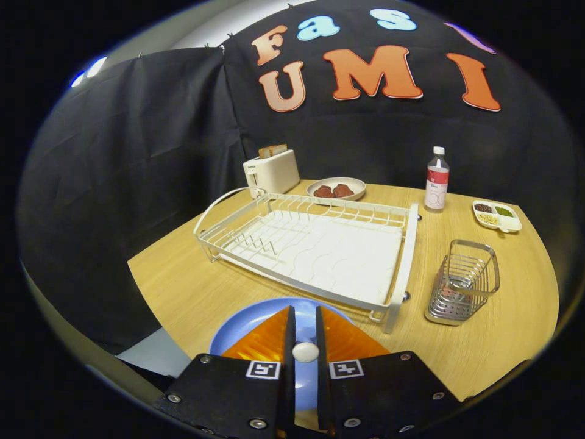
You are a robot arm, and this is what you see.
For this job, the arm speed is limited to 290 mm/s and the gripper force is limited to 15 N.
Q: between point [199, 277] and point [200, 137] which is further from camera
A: Point [200, 137]
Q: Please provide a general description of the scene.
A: A wooden table holds a white dish rack, a toaster with bread in it, a plate of brown food, a labelled bottle, a divided dish and a metal wire basket. A blue plate lies beneath the gripper in the foreground. Black fabric hangs behind the table, with colourful letters attached to it.
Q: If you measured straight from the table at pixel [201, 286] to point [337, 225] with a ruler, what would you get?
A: 320 mm
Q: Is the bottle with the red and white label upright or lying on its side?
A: Upright
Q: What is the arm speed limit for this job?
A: The arm speed limit is 290 mm/s.
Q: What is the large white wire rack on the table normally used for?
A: Drying washed dishes
